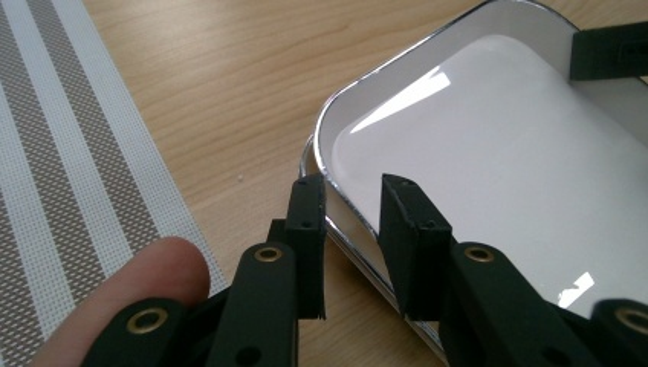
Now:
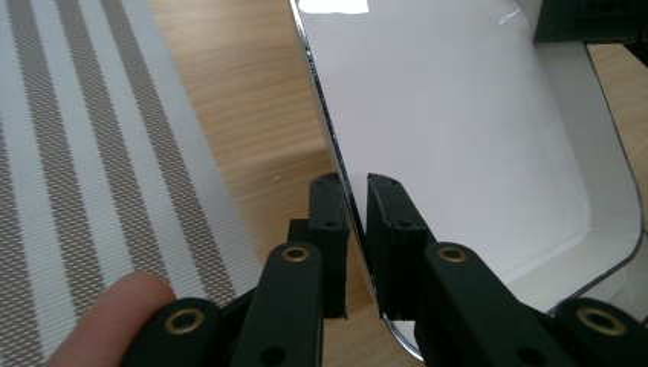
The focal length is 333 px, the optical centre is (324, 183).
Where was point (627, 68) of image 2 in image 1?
out of view
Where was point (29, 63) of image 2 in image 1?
out of view
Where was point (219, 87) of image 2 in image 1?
[168, 84]
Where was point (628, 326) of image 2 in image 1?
on the gripper
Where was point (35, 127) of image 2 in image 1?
out of view
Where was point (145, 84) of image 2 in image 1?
[84, 92]
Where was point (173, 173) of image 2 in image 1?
[119, 187]
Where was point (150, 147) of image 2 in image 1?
[91, 161]
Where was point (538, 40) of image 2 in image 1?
moved
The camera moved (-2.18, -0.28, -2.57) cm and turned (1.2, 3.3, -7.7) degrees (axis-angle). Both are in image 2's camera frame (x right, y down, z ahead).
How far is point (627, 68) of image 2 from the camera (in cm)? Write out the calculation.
In image 1: out of view, so can't triangulate
Depth by eye: about 36.8 cm
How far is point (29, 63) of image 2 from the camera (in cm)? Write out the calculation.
In image 1: out of view, so can't triangulate
Depth by eye: about 16.9 cm
